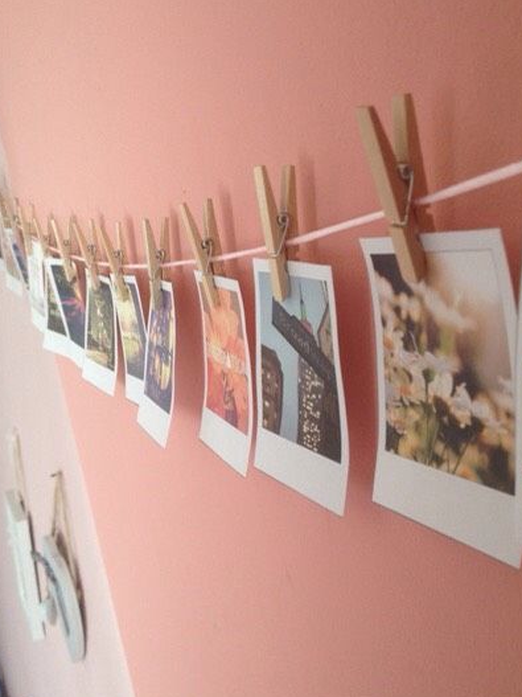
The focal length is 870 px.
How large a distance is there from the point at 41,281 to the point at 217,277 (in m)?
0.71

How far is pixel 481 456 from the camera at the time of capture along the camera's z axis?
0.40m

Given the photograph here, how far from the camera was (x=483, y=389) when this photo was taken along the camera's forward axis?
0.39 m

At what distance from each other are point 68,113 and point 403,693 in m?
0.82

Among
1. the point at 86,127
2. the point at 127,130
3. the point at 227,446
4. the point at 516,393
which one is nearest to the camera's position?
the point at 516,393

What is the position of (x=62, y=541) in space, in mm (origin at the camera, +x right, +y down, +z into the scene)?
(-408, 398, 1806)

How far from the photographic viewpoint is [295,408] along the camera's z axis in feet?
1.85

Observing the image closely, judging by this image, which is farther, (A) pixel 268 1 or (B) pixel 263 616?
(B) pixel 263 616

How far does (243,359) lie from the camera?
643mm

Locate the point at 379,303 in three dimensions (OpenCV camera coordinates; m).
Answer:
(0.06, -0.02, 0.45)

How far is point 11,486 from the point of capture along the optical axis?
241cm

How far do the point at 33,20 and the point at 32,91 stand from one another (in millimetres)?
117

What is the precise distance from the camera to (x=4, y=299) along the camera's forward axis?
1.95m

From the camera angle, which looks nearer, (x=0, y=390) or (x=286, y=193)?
(x=286, y=193)

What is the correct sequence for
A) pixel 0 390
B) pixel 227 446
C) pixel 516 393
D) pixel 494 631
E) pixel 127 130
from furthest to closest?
pixel 0 390 > pixel 127 130 > pixel 227 446 > pixel 494 631 > pixel 516 393

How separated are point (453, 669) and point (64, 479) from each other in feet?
4.15

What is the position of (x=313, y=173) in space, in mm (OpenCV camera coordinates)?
(33, -107, 536)

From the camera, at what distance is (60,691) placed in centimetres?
209

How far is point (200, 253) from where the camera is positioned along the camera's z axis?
2.17ft

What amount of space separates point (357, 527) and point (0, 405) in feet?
6.27

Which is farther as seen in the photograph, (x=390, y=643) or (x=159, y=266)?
(x=159, y=266)

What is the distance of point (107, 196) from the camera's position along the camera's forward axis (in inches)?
39.0

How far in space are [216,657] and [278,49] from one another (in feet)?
2.13
